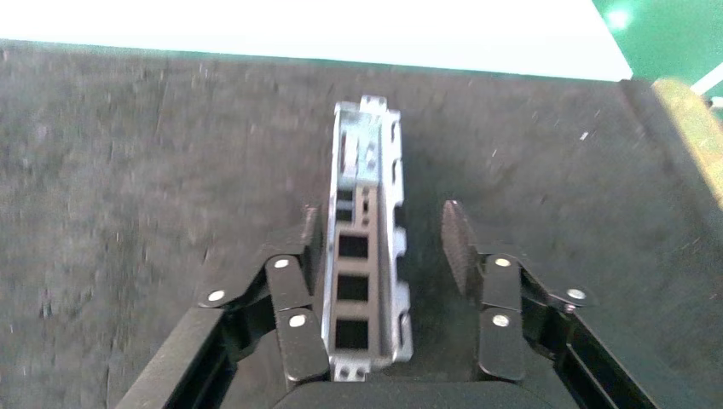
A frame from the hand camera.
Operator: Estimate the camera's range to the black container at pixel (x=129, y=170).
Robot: About 7.5 in
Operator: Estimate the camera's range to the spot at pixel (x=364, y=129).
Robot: About 7.8 in
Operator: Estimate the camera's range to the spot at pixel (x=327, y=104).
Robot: About 9.0 in
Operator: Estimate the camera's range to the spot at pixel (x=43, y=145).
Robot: About 7.4 in
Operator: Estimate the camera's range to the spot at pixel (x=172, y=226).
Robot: About 7.1 in
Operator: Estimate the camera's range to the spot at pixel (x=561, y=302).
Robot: About 3.8 in
